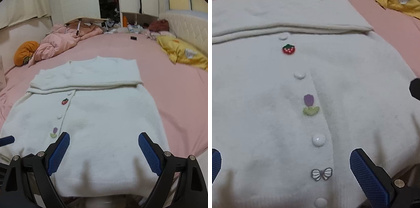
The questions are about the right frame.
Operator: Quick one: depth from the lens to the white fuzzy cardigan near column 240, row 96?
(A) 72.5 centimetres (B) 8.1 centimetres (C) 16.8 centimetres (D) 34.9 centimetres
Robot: C
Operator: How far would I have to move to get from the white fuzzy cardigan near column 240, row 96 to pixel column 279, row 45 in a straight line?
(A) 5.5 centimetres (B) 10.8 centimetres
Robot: B
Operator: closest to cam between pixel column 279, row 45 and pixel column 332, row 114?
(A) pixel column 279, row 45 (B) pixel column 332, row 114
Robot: B
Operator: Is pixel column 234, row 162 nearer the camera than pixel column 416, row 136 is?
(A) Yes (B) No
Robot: A
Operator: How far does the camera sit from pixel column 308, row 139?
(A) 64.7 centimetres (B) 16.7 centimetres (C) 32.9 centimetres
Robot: B
